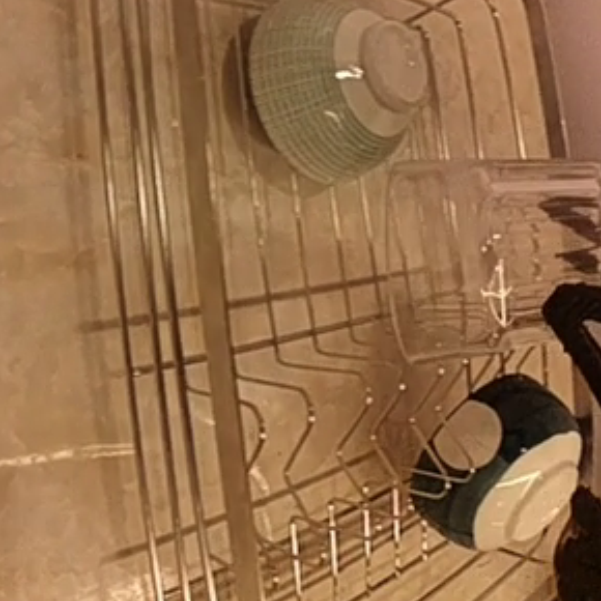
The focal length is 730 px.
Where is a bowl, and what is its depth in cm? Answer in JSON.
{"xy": [338, 73], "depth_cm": 36.5}
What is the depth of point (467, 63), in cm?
60.0
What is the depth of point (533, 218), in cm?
25.8
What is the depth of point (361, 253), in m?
0.47
